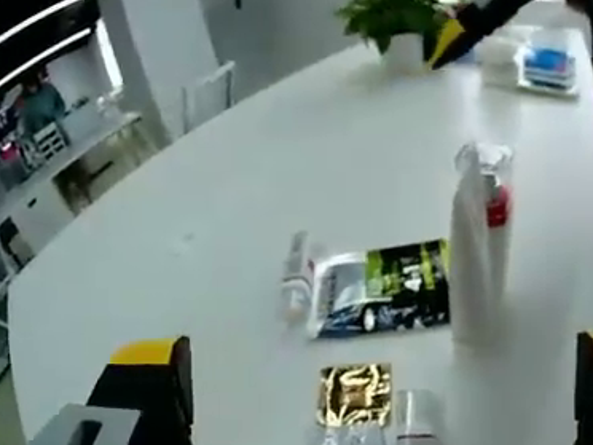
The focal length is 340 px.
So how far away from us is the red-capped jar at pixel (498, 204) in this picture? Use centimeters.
It's about 20.2 centimeters away.
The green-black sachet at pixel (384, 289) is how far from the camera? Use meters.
It's roughly 0.339 meters from the lens.
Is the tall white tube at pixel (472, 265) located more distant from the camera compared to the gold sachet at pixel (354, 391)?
no
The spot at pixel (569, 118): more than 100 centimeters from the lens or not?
no
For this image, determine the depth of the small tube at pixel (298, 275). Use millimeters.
Maybe 365 millimeters.
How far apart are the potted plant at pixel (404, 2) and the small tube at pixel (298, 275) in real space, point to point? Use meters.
I'd say 0.868 meters.
